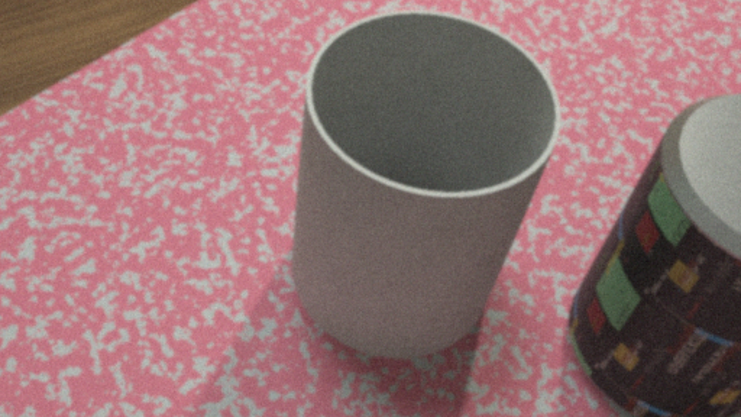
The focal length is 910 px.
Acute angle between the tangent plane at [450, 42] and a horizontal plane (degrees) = 90 deg
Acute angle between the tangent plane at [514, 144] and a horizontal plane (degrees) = 90 deg
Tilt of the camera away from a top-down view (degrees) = 37 deg
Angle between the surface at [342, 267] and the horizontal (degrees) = 90 deg
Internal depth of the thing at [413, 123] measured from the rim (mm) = 98 millimeters
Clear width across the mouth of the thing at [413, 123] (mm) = 80 millimeters
